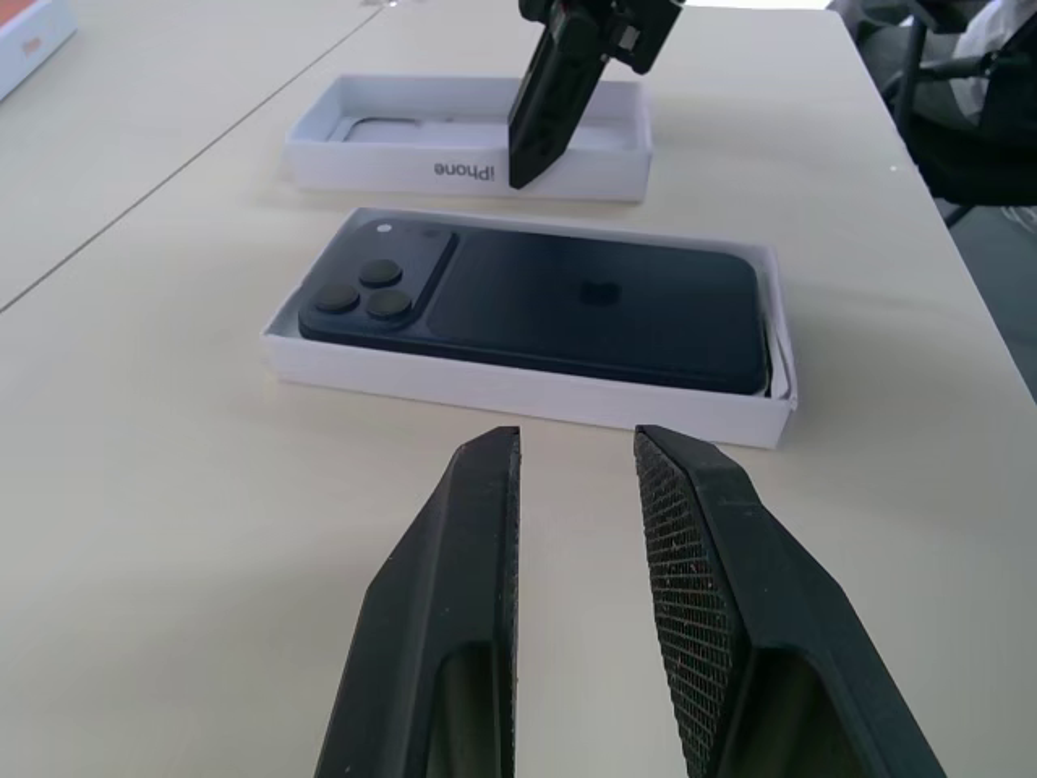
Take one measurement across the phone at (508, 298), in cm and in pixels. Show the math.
Physical span ≈ 15.2 cm
Opposite edges: (319, 277), (763, 327)
Apparent span = sqrt((763 - 319)^2 + (327 - 277)^2) = 447 px
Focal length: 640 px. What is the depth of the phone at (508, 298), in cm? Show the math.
Depth = focal length * physical span / apparent span = 640 * 15.2 / 447 = 21.8 cm
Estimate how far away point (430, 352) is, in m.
0.20
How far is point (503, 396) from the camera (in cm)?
20.5
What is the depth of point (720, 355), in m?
0.20
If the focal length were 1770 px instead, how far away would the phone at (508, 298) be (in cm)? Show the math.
Depth = focal length * physical span / apparent span = 1770 * 15.2 / 447 = 60.2 cm
